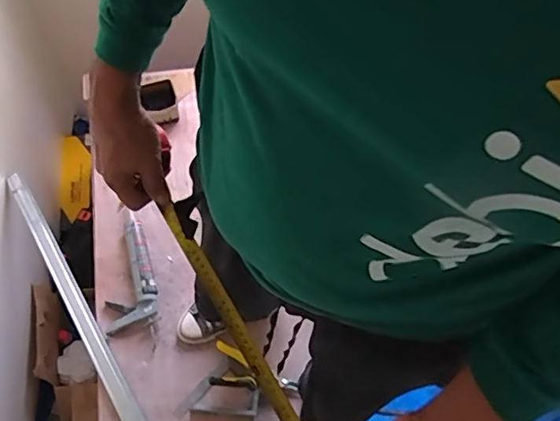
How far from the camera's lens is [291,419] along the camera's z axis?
0.57 m

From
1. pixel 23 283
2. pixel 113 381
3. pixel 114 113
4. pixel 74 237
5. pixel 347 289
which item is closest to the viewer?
pixel 347 289

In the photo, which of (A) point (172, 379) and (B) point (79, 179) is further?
(B) point (79, 179)

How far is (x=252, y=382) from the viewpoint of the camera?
4.334 feet

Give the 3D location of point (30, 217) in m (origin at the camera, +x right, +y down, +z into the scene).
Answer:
(-0.707, 0.017, 1.477)

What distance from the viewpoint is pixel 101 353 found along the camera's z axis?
132.5 centimetres

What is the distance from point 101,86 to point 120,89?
0.75 inches

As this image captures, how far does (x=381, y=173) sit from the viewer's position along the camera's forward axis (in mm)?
314

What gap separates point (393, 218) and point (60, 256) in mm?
1343

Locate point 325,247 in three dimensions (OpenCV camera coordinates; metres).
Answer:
(0.028, 0.025, 0.369)

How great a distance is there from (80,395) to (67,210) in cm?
73.2

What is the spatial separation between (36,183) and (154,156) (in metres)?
1.49

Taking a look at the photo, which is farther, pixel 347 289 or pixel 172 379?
pixel 172 379

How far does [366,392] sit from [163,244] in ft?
2.79

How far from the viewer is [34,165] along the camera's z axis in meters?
1.87

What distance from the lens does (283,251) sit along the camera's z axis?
38.7 centimetres

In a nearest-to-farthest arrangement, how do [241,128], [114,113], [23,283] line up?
[241,128]
[114,113]
[23,283]

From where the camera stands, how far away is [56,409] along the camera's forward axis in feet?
5.98

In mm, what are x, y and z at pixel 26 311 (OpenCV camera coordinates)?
(-866, 340, 1746)

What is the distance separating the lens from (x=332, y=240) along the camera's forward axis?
36.2 centimetres

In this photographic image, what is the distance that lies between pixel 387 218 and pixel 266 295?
0.99 metres

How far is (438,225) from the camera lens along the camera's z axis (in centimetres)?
32.1

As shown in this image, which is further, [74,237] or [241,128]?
[74,237]
